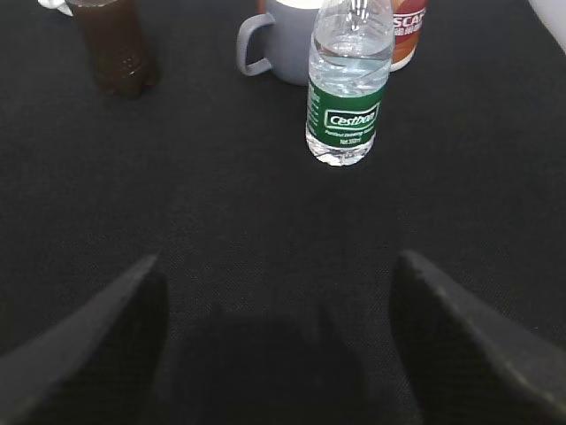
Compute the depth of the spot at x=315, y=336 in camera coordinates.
22.5 cm.
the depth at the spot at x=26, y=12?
41.7 cm.
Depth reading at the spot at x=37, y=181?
29.3 cm.
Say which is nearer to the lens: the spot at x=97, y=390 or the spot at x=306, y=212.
The spot at x=97, y=390.
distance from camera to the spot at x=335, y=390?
21.0 cm.
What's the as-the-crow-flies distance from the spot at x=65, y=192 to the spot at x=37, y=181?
2.4 cm.
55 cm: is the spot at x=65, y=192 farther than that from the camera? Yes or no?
No.
